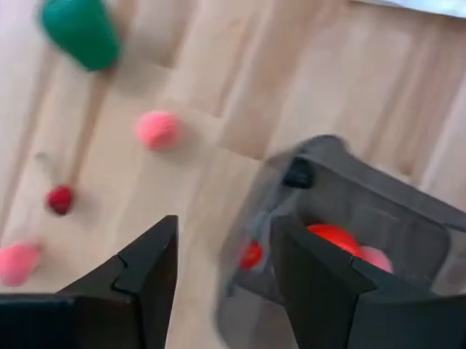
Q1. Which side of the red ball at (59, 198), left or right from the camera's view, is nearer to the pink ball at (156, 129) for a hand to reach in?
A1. Right

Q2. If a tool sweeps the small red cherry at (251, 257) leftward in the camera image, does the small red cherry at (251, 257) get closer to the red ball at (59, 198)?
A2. Yes

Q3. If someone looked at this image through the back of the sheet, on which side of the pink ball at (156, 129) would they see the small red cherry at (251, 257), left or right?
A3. Left

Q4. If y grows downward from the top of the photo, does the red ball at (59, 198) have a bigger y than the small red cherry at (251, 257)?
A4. No

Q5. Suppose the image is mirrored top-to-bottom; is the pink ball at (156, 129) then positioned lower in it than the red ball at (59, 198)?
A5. Yes

